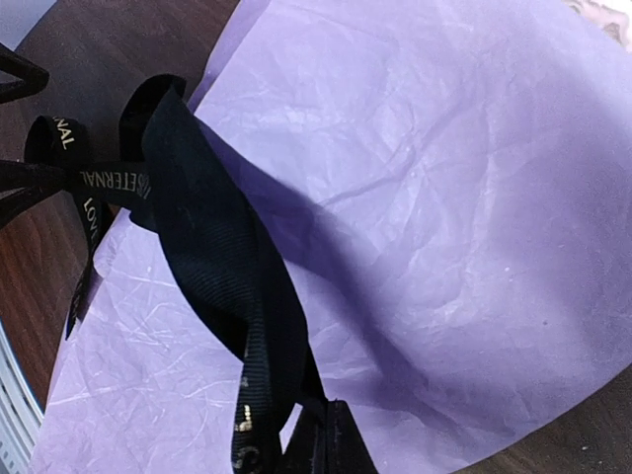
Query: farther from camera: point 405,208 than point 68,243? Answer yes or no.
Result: no
